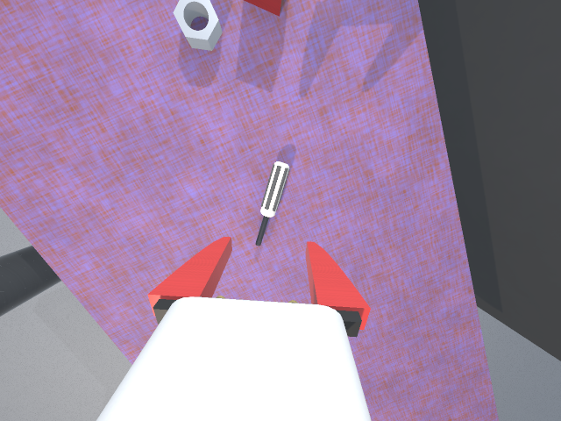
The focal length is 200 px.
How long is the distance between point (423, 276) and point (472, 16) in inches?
20.80

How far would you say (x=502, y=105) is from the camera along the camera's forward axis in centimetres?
41.0

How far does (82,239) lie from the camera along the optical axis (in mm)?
258

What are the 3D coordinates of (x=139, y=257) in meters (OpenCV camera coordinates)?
(-0.193, 0.064, 0.270)

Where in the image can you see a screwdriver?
[273, 196]

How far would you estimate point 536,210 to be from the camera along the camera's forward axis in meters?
0.430

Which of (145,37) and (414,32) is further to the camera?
(414,32)

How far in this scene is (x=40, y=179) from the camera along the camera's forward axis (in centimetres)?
23.7

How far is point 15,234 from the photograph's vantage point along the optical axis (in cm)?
100.5

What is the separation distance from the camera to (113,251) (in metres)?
0.265

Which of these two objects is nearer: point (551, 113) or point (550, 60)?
point (550, 60)

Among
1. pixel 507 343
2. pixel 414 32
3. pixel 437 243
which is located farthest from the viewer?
pixel 507 343

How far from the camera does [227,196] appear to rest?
263 mm

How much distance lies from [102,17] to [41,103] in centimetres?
11.6

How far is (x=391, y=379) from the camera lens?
369mm

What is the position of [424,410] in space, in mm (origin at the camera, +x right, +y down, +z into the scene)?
(292, 404, 398)

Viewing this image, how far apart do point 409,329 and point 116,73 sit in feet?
1.848

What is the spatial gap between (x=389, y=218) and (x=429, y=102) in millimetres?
163

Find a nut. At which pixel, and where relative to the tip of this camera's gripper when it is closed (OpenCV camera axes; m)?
(192, 12), offset (-0.084, -0.238, 0.049)
